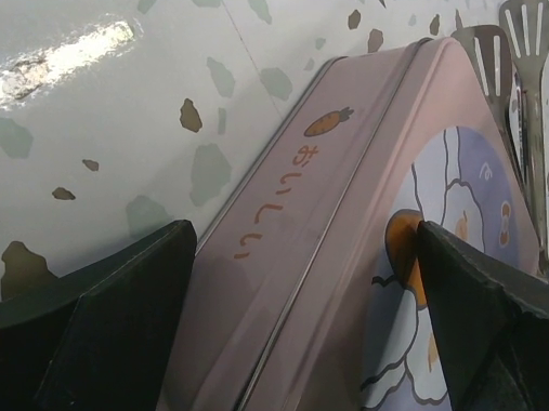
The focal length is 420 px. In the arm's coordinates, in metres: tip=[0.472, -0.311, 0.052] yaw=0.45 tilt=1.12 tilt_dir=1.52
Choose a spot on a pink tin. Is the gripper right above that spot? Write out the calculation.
Pink tin: pixel (389, 143)
Where the gripper would land: (304, 229)
Gap right in the picture ≈ 0.017 m
Gap up in the picture ≈ 0.030 m
Picture right, in the arm's axes = (cos(yaw), sin(yaw)) = (cos(0.45), sin(0.45)) = (0.900, 0.435)
Picture up, in the arm's axes = (-sin(yaw), cos(yaw)) = (-0.435, 0.900)
Move = gap right × picture right + gap up × picture up = 0.017 × (0.900, 0.435) + 0.030 × (-0.435, 0.900) = (0.002, 0.034) m
Goal = tip + move = (0.472, -0.311) + (0.002, 0.034) = (0.474, -0.277) m
Distance to move = √(0.002² + 0.034²) = 0.034 m
Lined up (within 0.02 m)? 0.034 ≥ 0.02, so no
